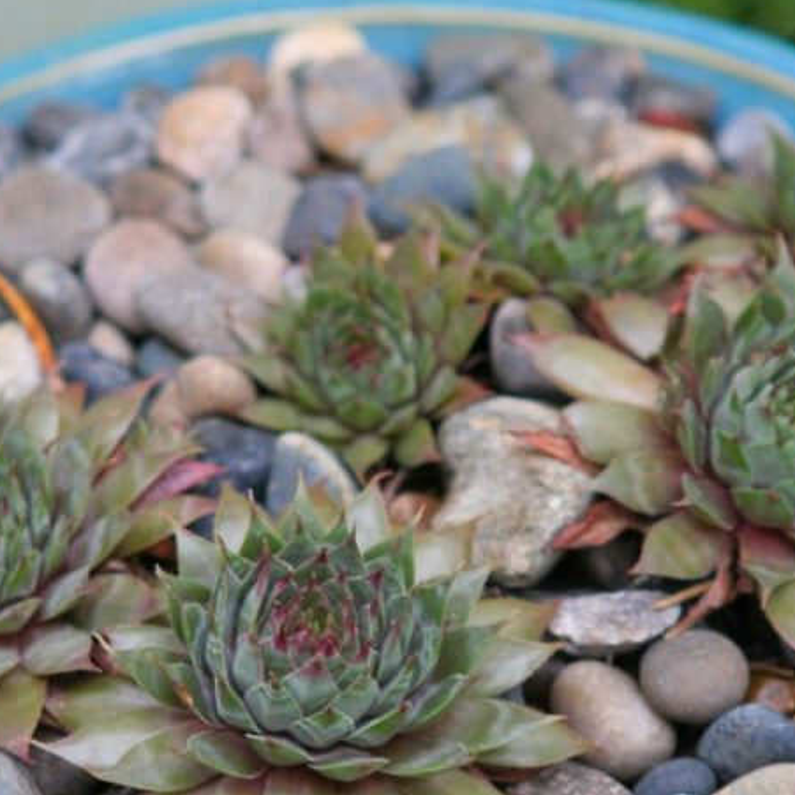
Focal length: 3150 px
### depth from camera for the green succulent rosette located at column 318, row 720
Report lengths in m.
0.562 m

